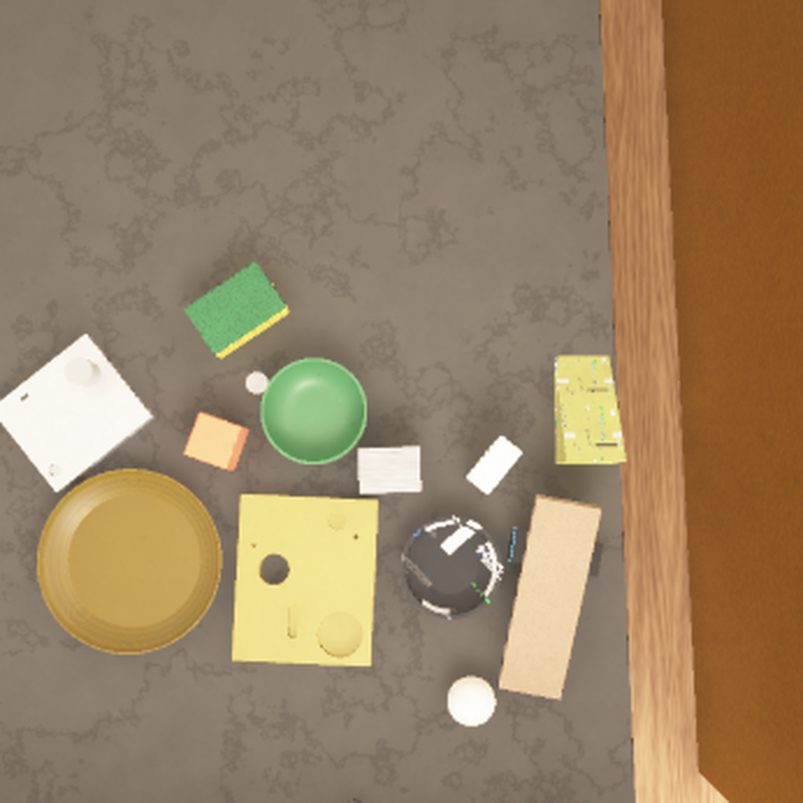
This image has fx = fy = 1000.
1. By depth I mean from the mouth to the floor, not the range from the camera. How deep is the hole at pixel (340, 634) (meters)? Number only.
0.01
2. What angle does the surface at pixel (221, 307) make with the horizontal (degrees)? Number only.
0
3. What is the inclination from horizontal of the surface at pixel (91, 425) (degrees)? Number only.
0
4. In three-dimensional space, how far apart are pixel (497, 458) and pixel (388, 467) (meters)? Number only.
0.12
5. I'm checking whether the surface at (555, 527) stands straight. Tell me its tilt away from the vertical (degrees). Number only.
76
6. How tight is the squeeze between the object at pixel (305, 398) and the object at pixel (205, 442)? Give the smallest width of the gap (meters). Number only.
0.02
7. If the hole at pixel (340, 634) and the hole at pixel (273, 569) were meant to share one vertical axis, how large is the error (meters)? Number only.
0.10
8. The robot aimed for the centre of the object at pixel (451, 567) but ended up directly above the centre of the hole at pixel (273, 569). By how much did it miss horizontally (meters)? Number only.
0.19
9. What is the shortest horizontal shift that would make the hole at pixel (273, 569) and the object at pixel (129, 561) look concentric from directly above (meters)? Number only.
0.16
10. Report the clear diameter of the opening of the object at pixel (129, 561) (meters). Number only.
0.20
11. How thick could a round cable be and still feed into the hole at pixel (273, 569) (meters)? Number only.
0.03
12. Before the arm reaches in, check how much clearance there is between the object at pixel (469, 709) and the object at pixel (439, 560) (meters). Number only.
0.06
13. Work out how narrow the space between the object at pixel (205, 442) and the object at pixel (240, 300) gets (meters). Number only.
0.07
